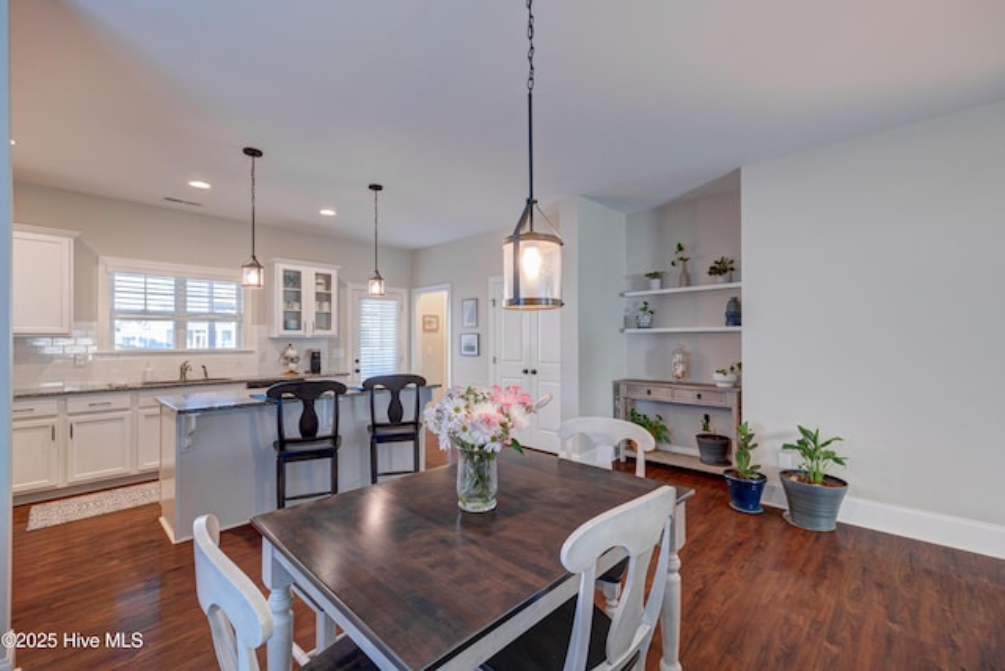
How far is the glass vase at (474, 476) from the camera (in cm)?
151.6
